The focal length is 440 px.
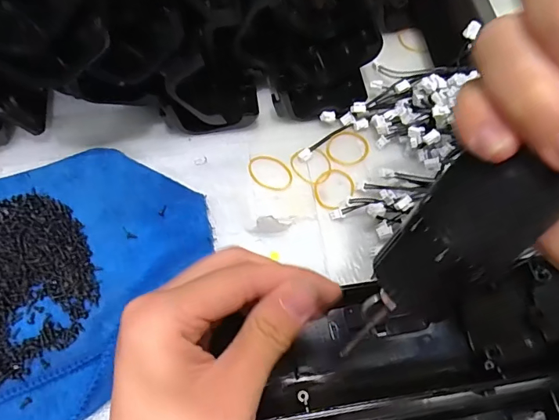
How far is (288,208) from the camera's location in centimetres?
31.2

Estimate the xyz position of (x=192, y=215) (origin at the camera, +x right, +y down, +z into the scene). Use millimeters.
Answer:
(-58, 3, 295)

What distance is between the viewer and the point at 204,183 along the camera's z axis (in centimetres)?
31.2

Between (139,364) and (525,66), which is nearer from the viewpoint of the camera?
(525,66)

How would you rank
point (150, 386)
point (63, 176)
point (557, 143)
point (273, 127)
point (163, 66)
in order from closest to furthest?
point (557, 143) → point (150, 386) → point (163, 66) → point (63, 176) → point (273, 127)

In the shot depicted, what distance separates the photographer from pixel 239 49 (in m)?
0.309

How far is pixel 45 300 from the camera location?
27.5 centimetres

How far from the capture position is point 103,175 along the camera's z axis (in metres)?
0.308

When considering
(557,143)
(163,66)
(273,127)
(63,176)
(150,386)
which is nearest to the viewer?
(557,143)

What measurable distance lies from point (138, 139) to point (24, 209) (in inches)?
3.60

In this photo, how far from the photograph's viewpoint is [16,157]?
0.327 meters

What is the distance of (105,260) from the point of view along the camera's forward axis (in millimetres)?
286

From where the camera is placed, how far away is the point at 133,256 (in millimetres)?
286

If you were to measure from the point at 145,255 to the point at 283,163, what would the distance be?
11.6cm

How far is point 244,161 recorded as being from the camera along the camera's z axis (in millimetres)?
325

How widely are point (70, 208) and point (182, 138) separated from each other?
0.094 meters

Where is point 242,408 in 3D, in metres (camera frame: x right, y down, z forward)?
(-0.014, 0.075, 0.168)

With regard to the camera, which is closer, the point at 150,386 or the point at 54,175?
the point at 150,386

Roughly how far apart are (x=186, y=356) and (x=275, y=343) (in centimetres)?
3.4

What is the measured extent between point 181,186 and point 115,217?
1.89 inches

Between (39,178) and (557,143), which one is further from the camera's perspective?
(39,178)

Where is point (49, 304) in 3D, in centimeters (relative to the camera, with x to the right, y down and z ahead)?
(-14.2, 5.8, 27.5)

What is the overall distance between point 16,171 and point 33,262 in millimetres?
84
